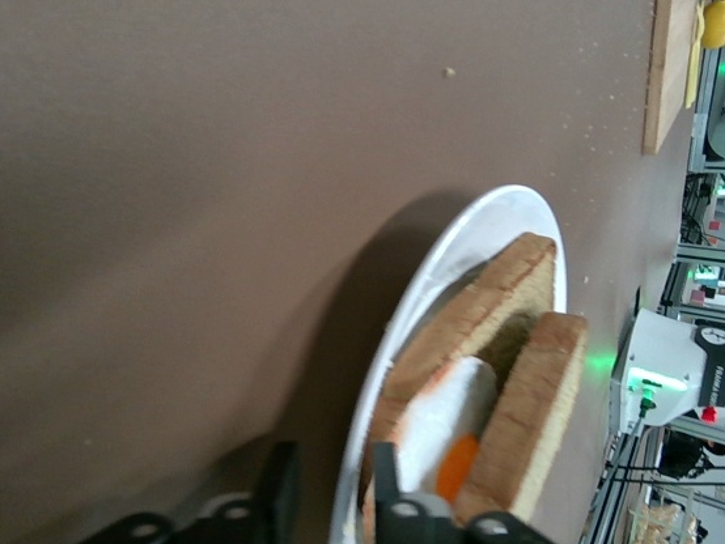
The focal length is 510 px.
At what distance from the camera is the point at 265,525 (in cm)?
12.0

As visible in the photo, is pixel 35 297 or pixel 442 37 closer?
pixel 35 297

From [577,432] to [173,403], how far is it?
0.586m

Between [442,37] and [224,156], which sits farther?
[442,37]

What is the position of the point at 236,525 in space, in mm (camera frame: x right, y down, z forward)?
(-28, 57, 112)

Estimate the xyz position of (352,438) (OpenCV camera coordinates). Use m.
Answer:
(-0.003, 0.051, 0.155)

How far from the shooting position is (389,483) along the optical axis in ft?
0.436

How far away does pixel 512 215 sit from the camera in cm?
22.6

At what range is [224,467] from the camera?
14.6 cm

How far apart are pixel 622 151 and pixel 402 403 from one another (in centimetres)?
50.4

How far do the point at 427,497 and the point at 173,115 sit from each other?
11.0cm

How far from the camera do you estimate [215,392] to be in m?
0.139

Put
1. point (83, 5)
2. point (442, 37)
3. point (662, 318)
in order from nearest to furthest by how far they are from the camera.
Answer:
point (83, 5)
point (442, 37)
point (662, 318)

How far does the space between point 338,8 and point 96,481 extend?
0.146 m

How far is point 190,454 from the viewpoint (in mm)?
135

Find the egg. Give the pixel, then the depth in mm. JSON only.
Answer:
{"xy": [448, 412], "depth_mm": 194}

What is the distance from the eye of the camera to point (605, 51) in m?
0.432

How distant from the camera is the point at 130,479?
0.122 meters
